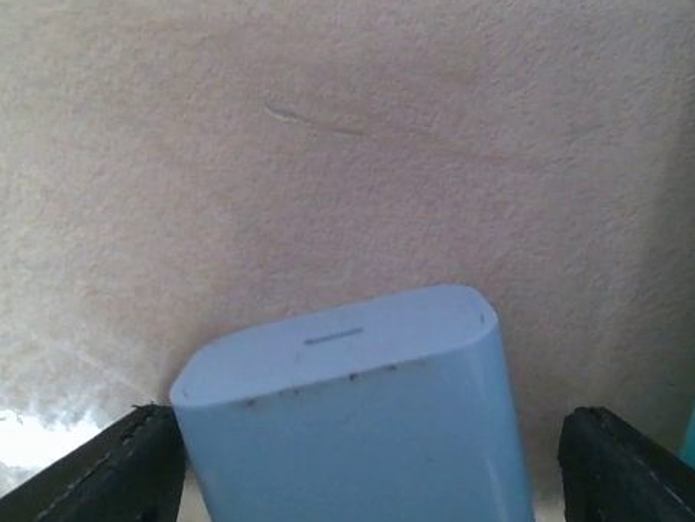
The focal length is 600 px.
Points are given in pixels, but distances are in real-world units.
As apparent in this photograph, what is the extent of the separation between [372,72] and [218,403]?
52mm

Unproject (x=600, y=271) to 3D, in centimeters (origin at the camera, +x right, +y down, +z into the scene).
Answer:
(4.1, 0.2, 9.5)

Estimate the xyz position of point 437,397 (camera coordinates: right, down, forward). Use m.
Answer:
(0.011, 0.016, 0.072)

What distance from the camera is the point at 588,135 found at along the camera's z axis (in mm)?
91

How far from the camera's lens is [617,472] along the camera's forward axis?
0.248ft

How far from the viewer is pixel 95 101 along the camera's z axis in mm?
90

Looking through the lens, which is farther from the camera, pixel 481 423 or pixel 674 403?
pixel 674 403

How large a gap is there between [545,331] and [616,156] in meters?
0.030

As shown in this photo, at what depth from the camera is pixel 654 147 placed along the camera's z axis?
91 mm

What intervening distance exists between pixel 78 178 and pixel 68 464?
0.138ft

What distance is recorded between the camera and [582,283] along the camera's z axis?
9.6cm

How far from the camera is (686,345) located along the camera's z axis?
0.098 m

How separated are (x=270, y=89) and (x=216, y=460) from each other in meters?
0.052

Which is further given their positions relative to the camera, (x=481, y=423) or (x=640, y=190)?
(x=640, y=190)

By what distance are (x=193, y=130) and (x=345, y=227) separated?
2.7cm

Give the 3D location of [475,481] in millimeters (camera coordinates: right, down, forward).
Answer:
(16, 27, 74)

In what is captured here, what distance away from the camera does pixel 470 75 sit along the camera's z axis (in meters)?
0.089

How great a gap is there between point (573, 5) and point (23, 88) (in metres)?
0.083

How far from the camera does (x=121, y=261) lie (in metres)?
0.095

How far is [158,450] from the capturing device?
0.088m

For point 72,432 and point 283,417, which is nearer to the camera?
point 283,417
